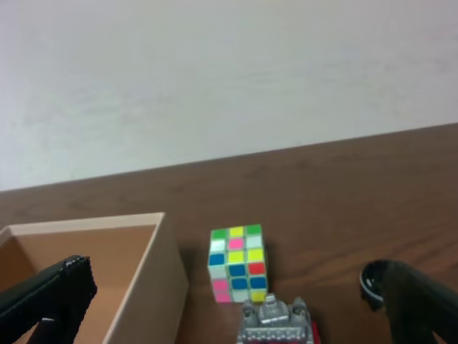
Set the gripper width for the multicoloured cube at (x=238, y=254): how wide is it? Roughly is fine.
5 cm.
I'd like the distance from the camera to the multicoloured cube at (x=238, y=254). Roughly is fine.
30 cm.
